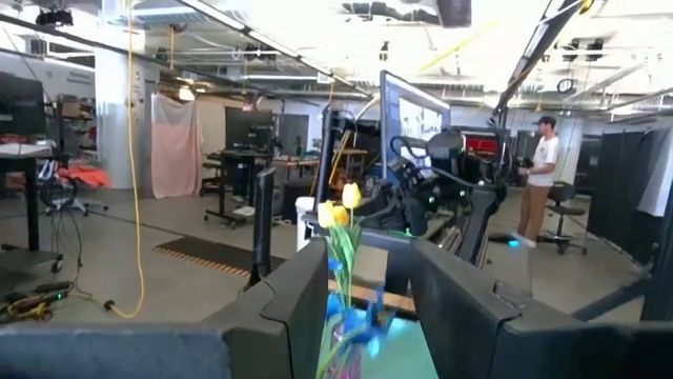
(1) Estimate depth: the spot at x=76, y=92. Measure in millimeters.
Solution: Estimated at 5395 mm.
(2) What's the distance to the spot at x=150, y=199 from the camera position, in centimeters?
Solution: 547.0 cm.
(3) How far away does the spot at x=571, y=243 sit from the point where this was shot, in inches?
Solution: It's about 191.1 in away.
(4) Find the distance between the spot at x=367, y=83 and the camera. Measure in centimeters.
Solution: Approximately 588.3 cm.
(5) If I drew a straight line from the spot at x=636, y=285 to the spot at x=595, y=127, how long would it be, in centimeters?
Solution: Around 604.2 cm.
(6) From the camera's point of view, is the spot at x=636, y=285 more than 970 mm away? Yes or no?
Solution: No
